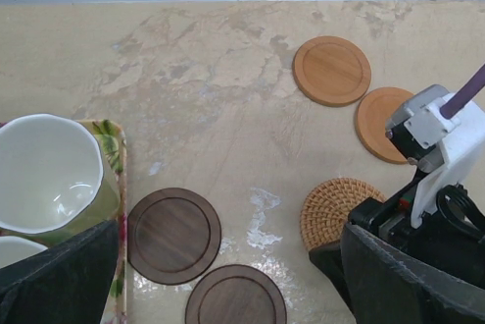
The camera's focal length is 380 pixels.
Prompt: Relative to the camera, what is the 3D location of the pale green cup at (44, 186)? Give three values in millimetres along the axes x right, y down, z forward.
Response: (-177, 15, 326)

